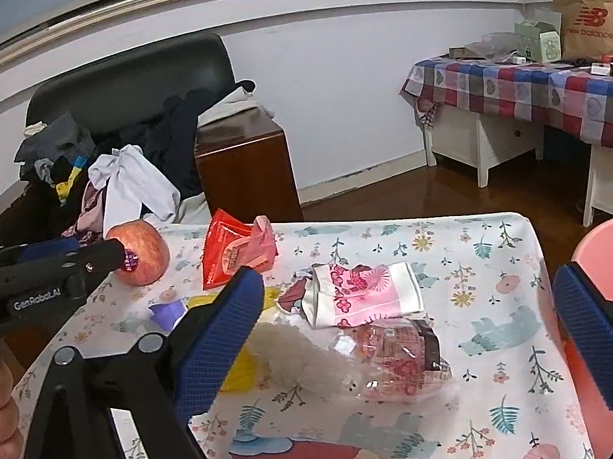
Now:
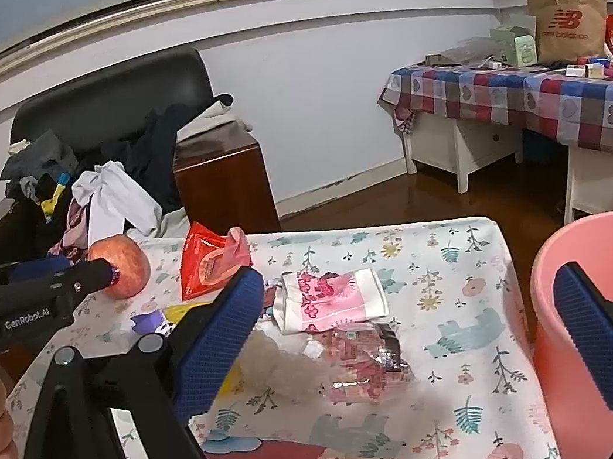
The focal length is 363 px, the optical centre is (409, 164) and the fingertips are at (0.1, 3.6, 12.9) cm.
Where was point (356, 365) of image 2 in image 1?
[393, 363]
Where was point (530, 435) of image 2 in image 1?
[567, 436]
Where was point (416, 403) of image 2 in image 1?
[451, 402]
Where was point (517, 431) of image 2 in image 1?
[553, 432]
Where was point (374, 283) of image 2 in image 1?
[409, 278]
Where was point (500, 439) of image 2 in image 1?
[536, 439]
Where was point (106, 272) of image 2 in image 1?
[119, 253]
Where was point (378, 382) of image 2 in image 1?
[415, 380]
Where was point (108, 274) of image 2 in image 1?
[121, 255]
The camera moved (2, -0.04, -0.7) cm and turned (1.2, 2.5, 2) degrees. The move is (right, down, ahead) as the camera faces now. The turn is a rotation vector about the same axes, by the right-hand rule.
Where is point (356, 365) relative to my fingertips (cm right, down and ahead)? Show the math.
Same point in image 1: (393, 363)
Lens distortion: too large to triangulate
Depth ≈ 20.3 cm
Right of the camera ≈ -3.3 cm
Down from the camera ≈ 12.8 cm
Offset = (right, down, depth) - fingertips = (-3.3, 12.8, 20.3) - (0.1, 3.6, 12.9) = (-3.4, 9.2, 7.4) cm
Between the fingers? no
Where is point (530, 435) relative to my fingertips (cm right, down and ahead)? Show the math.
Same point in image 1: (567, 436)
Lens distortion: too large to triangulate
Depth ≈ 16.1 cm
Right of the camera ≈ 7.2 cm
Down from the camera ≈ 16.2 cm
Offset = (right, down, depth) - fingertips = (7.2, 16.2, 16.1) - (0.1, 3.6, 12.9) = (7.1, 12.6, 3.2) cm
Between the fingers? no
